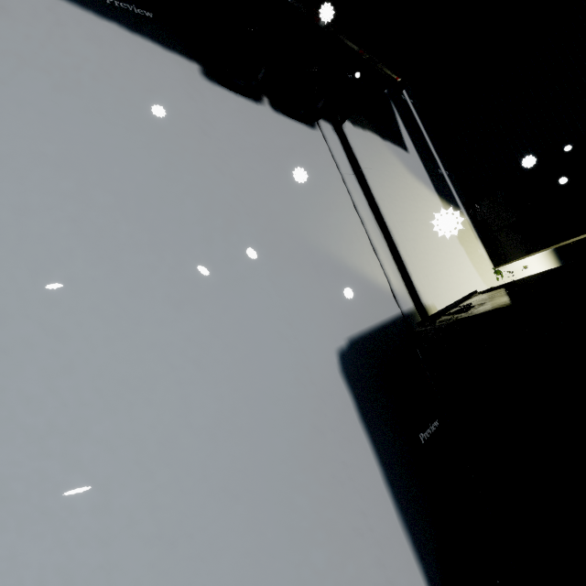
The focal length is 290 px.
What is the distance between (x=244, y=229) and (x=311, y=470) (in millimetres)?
3239

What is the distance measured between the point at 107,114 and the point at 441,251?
6690 millimetres

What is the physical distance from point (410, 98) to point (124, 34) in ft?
26.9

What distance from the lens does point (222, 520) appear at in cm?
285

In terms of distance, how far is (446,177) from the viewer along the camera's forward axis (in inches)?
339

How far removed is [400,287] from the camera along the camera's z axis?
5.72m

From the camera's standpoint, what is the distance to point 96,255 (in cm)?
299

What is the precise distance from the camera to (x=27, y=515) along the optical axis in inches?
85.4

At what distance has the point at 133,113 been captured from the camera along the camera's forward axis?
378 cm

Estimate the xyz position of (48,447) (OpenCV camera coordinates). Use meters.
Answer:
(-1.95, 1.24, 2.35)

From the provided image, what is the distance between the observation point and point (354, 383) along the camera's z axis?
4359 mm

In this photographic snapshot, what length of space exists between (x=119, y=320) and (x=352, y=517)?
11.8 feet

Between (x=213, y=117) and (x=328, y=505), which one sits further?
(x=213, y=117)

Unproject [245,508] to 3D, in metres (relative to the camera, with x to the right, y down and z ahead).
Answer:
(-0.48, 2.20, 2.99)

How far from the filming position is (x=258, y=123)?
511 cm

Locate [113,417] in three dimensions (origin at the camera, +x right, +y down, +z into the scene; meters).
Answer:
(-1.62, 1.13, 2.65)

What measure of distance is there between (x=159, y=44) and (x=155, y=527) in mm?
6160

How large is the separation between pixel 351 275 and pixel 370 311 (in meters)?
0.72

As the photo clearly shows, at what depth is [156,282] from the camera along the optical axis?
324 centimetres

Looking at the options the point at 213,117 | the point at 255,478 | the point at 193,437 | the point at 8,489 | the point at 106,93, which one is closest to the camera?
the point at 8,489

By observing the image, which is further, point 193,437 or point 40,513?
point 193,437

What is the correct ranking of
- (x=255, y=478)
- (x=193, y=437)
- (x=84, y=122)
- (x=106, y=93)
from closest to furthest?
1. (x=193, y=437)
2. (x=255, y=478)
3. (x=84, y=122)
4. (x=106, y=93)

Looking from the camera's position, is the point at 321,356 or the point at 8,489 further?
the point at 321,356
